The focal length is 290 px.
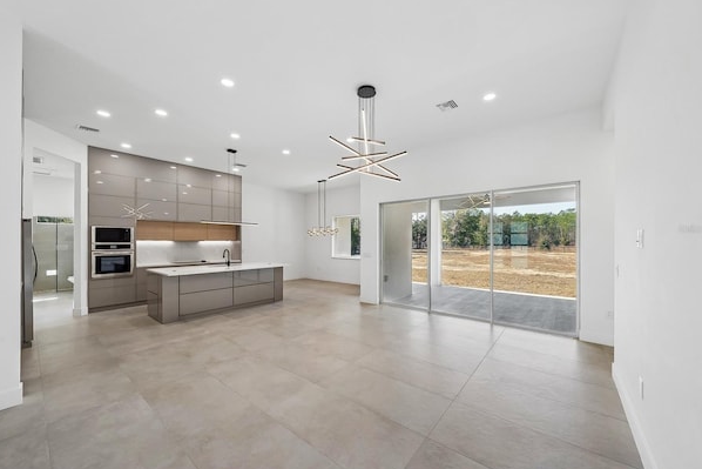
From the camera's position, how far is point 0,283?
2.35 meters

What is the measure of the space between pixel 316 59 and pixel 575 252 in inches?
174

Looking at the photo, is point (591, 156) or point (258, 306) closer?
point (591, 156)

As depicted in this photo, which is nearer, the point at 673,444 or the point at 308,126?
the point at 673,444

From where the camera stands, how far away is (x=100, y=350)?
3715 mm

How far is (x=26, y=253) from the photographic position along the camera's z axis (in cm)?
388

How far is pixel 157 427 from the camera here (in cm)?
221

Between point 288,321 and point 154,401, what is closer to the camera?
point 154,401

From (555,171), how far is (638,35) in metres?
2.59

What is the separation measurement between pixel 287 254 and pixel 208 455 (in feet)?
28.8

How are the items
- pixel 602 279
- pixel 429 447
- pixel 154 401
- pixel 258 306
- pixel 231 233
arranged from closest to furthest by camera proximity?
pixel 429 447 < pixel 154 401 < pixel 602 279 < pixel 258 306 < pixel 231 233

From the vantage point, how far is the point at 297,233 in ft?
36.1

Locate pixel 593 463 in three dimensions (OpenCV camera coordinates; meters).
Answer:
(1.54, 1.46, 1.92)

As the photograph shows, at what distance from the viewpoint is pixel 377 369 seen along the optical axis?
10.6 feet

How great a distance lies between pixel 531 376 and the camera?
311 centimetres

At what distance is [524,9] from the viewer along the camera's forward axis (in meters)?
2.39

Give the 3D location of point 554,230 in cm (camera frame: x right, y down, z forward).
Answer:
(314, -6, 458)

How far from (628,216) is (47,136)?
7.85 meters

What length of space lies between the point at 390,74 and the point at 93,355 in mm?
4912

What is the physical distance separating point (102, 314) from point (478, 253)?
7157 mm

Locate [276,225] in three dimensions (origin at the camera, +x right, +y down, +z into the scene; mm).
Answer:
(-2629, -336, 10200)

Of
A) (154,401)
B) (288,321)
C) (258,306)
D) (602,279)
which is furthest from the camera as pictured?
(258,306)

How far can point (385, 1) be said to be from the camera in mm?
2281
